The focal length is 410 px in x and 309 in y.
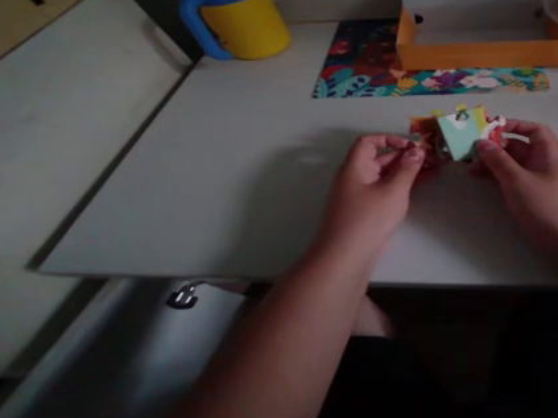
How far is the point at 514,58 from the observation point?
16.86 inches

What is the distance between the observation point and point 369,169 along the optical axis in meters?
0.371

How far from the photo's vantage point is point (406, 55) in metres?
0.489

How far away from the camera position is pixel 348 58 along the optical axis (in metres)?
0.548

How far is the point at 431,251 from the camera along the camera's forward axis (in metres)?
0.389

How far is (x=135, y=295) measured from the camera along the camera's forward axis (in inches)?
23.52

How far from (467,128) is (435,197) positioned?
0.103m

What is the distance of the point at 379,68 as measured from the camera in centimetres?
51.5

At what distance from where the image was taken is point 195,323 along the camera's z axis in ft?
2.345

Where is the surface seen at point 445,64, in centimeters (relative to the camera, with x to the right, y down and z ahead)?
(20.5, -24.0, 47.3)

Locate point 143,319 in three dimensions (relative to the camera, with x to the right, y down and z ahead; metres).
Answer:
(-0.142, 0.155, 0.634)

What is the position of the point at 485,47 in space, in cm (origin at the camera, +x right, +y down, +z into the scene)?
(25.0, -25.9, 43.6)

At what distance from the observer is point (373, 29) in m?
0.557
